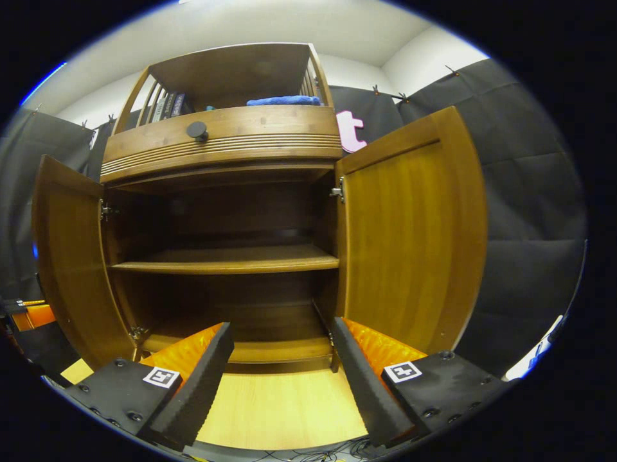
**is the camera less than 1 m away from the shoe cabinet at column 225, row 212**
Yes.

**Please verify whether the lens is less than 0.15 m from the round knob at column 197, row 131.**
No.

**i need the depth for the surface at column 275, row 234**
0.792 m.

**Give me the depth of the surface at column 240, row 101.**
0.679 m.

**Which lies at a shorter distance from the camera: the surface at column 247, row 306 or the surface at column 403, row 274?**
The surface at column 403, row 274.

